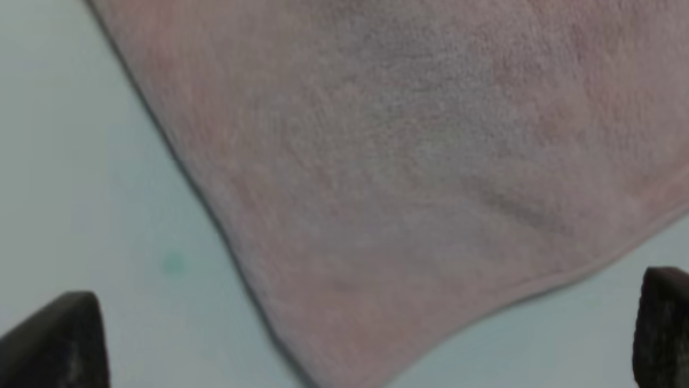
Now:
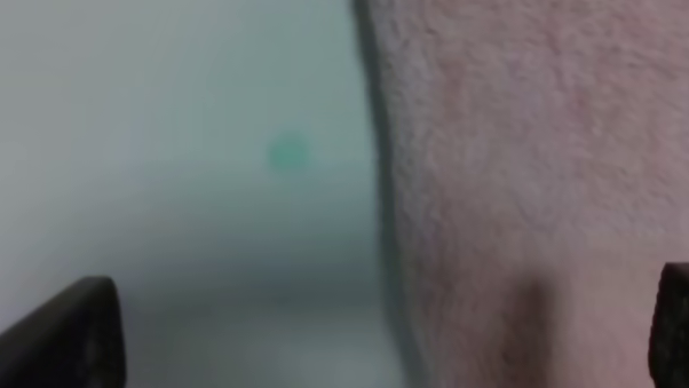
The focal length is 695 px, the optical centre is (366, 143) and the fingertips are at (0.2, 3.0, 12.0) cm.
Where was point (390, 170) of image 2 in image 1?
[232, 250]
